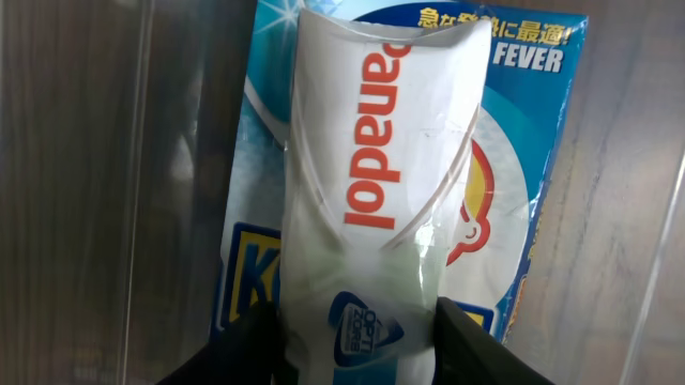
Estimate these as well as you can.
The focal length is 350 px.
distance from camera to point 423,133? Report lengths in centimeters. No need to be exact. Around 8 cm.
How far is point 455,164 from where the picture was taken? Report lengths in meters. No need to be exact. Around 0.08 m.
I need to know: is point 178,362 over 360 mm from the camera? No.
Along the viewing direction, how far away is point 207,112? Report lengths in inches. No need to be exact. Around 6 in.
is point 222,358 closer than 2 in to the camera No.
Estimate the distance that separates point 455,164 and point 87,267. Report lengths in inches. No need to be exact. Around 7 in.
